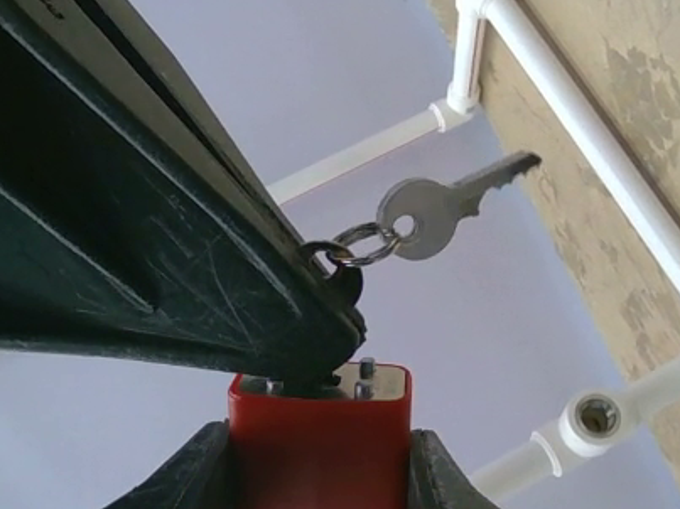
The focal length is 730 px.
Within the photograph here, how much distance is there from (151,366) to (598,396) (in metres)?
0.47

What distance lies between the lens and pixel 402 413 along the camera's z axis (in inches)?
4.99

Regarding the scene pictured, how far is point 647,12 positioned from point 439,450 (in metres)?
0.44

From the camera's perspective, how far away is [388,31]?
85.1 centimetres

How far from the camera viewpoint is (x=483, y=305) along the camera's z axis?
0.79 m

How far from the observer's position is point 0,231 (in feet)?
0.39

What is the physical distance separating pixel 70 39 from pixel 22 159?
21 mm

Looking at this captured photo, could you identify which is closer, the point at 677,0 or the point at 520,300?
the point at 677,0

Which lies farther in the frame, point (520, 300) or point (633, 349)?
point (520, 300)

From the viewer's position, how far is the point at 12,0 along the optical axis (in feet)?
0.33

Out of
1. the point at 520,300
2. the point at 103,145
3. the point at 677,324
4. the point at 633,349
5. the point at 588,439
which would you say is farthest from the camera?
the point at 520,300

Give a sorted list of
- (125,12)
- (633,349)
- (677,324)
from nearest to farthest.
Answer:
(125,12)
(677,324)
(633,349)

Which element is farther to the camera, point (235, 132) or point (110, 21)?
point (235, 132)

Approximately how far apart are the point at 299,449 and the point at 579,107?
497mm

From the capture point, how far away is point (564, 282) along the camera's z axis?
800 millimetres

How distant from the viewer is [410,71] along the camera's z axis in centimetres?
84.2

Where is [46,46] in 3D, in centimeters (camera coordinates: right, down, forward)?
(-4.0, -2.9, 10.4)

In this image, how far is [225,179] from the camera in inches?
4.83

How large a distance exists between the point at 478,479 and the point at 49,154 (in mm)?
399

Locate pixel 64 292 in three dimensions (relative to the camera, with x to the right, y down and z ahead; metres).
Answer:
(-0.047, 0.007, 0.125)

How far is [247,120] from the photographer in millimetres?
825

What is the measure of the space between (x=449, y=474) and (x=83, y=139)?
0.08 metres

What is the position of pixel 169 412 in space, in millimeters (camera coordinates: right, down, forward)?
(-175, 162, 738)
